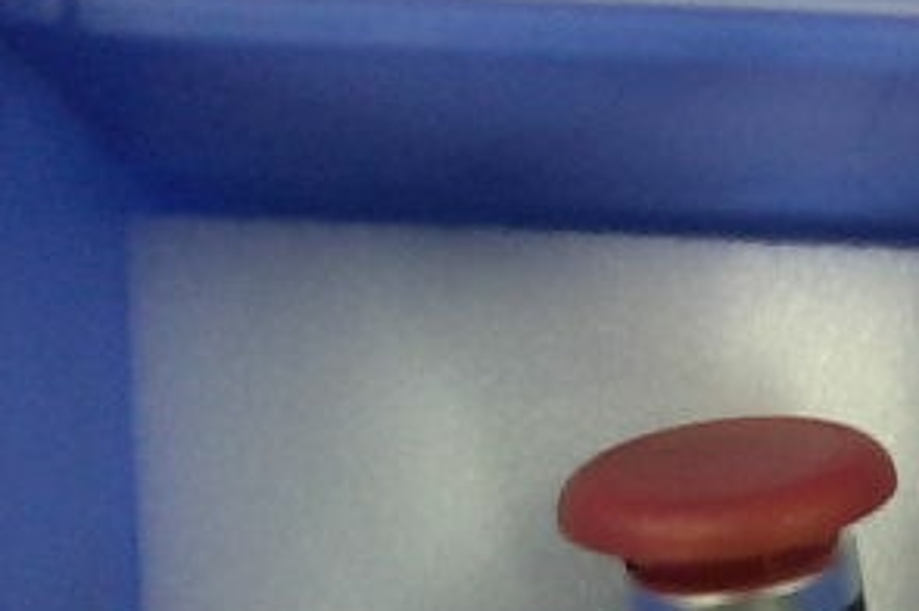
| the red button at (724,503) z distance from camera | 16.3 centimeters. |
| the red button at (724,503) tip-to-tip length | 3.9 centimeters. |
